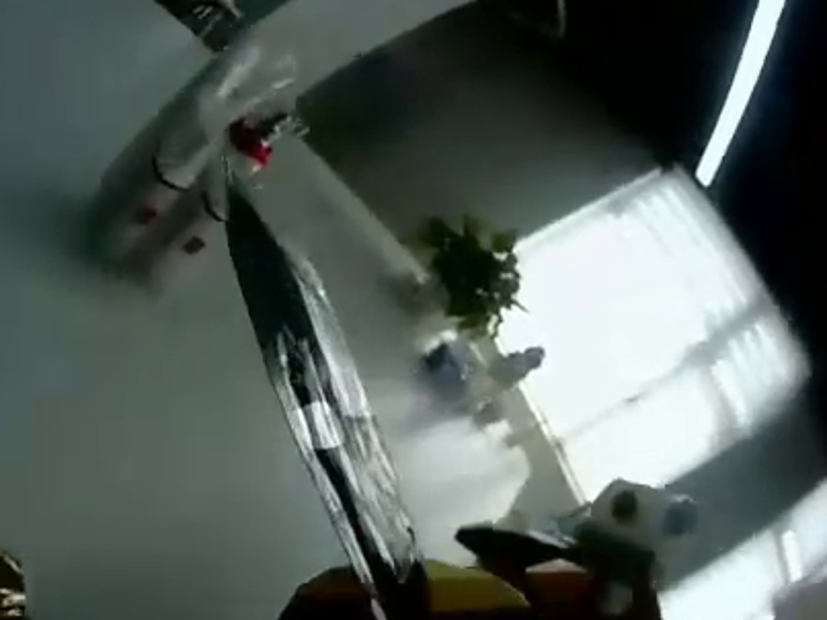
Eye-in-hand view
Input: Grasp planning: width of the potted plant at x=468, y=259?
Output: 24.5 cm.
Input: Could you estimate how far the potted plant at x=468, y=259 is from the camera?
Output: 118.0 cm.
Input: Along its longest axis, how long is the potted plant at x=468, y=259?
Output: 34.7 cm.
